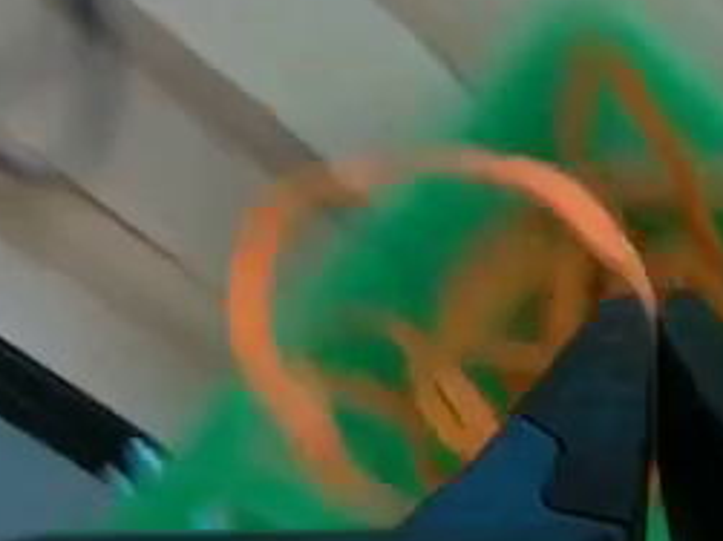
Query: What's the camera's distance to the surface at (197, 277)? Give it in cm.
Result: 24
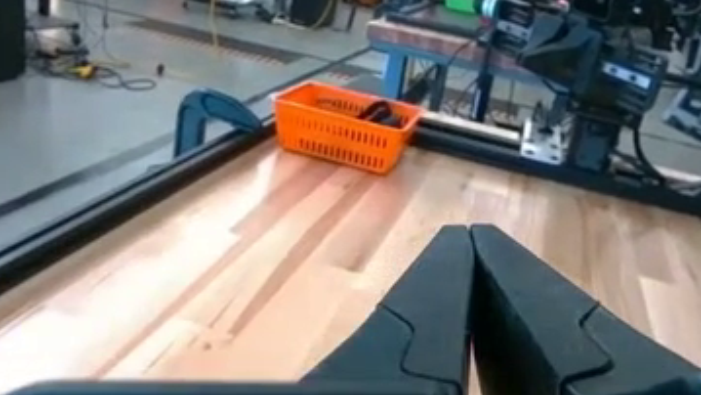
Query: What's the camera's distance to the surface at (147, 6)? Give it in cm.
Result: 562
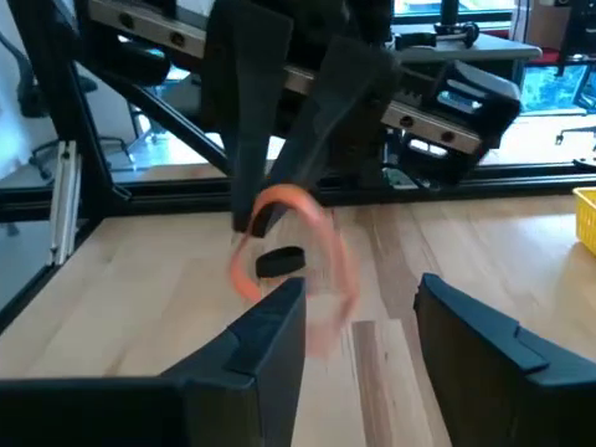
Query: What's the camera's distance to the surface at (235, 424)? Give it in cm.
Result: 5
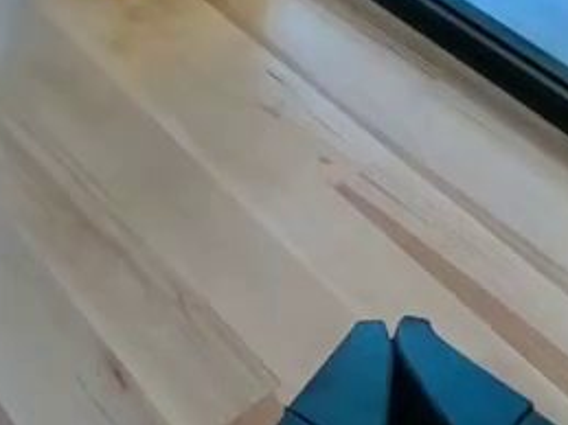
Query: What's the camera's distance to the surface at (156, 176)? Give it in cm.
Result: 35
